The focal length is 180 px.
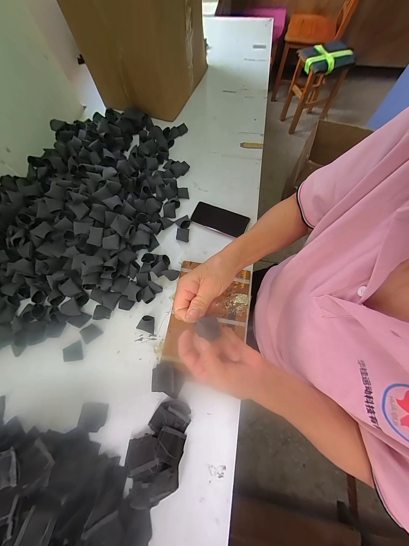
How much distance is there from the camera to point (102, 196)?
18.83 inches

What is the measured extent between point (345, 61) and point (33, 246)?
2101 mm

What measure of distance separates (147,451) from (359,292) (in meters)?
0.444

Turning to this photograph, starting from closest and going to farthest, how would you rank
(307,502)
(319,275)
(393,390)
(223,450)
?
1. (393,390)
2. (319,275)
3. (223,450)
4. (307,502)

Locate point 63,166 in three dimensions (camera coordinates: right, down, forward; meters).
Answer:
(-0.415, -0.315, 0.545)

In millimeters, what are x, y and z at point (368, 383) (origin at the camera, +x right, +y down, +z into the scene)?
(171, 115, 193)

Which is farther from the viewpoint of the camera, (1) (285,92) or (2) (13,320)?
(1) (285,92)

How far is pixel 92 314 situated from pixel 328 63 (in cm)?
202.7

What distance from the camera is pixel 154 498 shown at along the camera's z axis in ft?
1.101

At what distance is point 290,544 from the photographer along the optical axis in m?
0.673

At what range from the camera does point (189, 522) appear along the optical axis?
0.331m

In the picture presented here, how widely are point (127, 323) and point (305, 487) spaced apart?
4.255 feet

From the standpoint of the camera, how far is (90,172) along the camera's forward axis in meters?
0.499

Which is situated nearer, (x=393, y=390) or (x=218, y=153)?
(x=393, y=390)

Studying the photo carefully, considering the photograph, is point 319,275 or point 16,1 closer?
point 319,275

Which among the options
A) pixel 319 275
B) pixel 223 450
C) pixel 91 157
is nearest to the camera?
pixel 319 275

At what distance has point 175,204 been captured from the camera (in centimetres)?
54.7

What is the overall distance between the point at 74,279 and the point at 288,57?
2.283 m

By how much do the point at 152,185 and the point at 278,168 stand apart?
4.870 ft

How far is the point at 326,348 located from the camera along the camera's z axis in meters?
0.239

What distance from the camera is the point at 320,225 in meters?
0.281

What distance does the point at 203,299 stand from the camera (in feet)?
0.758

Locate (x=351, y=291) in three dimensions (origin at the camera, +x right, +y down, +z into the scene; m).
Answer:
(0.168, 0.021, 0.212)
